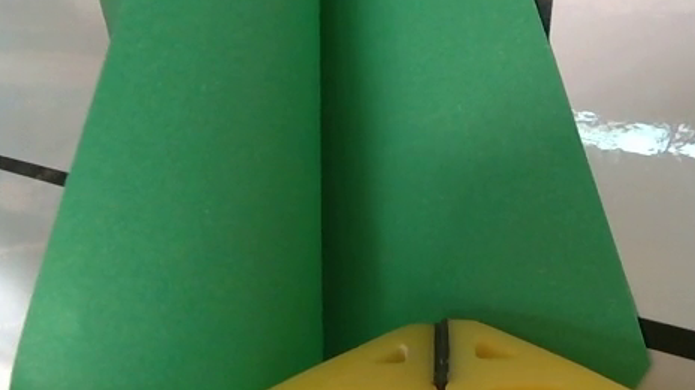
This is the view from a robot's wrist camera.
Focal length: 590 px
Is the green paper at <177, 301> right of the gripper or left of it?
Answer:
left
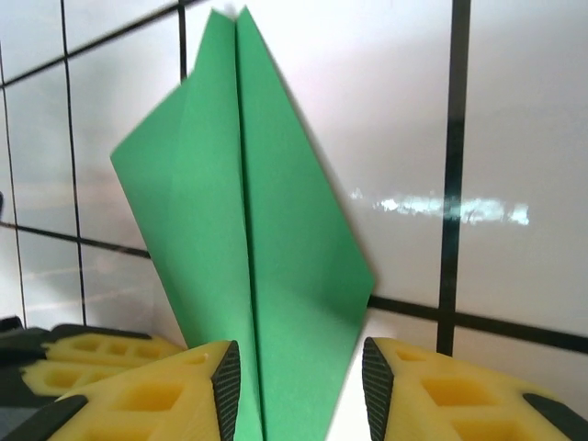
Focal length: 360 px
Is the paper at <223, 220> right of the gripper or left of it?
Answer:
left
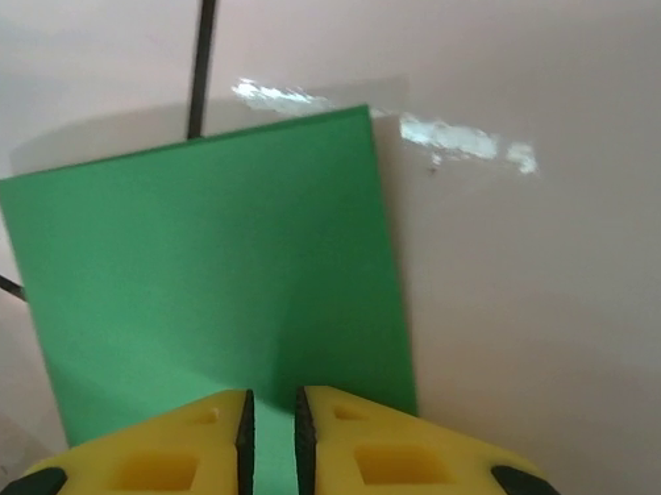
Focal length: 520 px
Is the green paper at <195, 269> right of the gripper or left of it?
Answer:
left
